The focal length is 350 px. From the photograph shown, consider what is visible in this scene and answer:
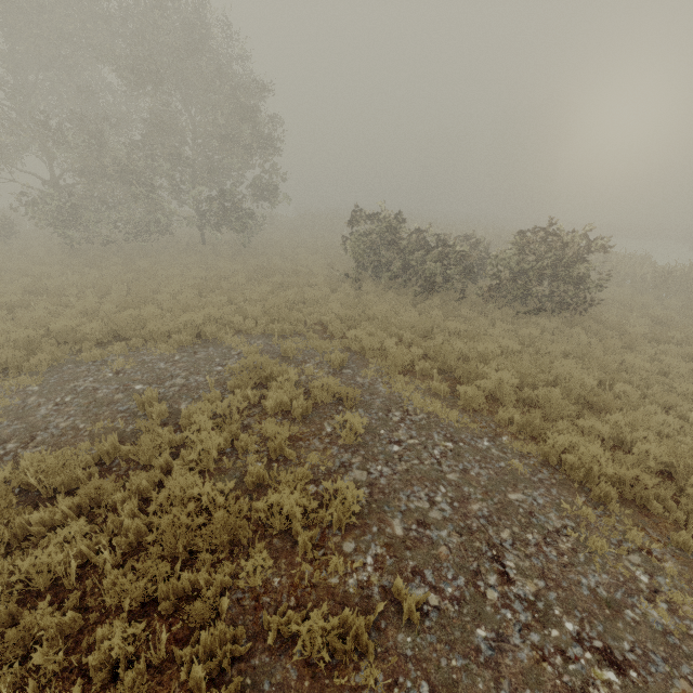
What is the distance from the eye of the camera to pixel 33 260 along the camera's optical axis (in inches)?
647

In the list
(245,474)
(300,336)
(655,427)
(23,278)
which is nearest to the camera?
(245,474)

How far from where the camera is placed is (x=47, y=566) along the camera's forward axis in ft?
13.6

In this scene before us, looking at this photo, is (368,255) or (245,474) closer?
(245,474)

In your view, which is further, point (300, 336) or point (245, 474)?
point (300, 336)

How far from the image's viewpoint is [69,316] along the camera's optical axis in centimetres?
1024

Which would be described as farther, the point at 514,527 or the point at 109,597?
the point at 514,527

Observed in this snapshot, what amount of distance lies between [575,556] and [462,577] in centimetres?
168

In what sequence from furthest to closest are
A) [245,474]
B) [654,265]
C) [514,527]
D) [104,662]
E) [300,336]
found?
1. [654,265]
2. [300,336]
3. [245,474]
4. [514,527]
5. [104,662]

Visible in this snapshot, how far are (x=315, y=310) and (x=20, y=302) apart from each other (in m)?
9.41

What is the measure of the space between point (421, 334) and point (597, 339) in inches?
208

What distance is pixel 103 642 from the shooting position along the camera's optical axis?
3428 millimetres

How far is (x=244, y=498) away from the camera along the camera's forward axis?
5.27m

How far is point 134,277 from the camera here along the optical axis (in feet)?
50.4

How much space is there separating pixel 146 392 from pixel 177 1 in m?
19.4

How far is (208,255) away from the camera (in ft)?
65.4

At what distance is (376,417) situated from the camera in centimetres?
732

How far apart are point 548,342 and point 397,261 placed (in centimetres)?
684

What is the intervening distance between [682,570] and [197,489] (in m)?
6.55

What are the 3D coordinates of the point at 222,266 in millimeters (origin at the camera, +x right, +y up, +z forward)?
(-6200, 3980, 17328)

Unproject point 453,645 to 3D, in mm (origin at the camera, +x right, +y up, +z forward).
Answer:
(1136, -3190, 3691)

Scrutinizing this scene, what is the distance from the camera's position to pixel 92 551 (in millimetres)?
4320

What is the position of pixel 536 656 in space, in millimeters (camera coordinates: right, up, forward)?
(1998, -3261, 3643)
